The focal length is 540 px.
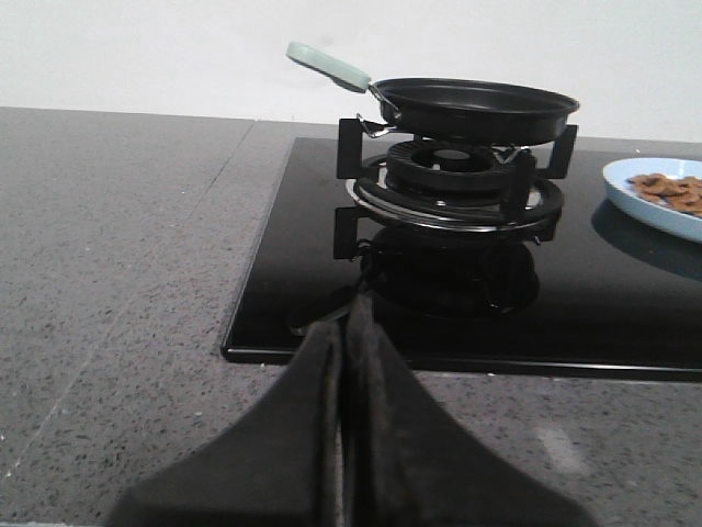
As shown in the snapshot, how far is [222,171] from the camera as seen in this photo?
510mm

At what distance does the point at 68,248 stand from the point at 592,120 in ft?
2.15

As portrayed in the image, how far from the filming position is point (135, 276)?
1.052 ft

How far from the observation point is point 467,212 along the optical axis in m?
0.39

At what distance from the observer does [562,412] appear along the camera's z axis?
23.0 cm

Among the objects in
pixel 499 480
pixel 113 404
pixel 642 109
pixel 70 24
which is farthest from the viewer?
pixel 642 109

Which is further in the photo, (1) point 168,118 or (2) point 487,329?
(1) point 168,118

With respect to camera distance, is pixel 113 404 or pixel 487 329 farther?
pixel 487 329

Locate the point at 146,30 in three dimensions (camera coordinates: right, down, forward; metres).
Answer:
(-0.253, -0.257, 0.668)

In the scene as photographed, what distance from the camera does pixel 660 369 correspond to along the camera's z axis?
0.846 feet

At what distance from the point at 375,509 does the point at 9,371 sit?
0.23 metres

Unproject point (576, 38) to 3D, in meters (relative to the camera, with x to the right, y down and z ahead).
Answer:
(0.282, -0.252, 0.683)

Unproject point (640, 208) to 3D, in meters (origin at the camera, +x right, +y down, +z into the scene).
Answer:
(0.216, -0.023, 0.407)

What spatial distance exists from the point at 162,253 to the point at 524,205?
0.828ft

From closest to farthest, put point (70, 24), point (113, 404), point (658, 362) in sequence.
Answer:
point (113, 404), point (658, 362), point (70, 24)

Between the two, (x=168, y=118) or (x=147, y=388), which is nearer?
(x=147, y=388)

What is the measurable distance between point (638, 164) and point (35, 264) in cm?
51.3

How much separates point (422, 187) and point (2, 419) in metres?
0.30

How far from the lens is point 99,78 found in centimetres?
69.3

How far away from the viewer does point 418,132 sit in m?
0.39

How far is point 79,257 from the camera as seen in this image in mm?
339

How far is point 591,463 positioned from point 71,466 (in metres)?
0.19

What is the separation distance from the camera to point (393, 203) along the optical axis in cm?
40.8
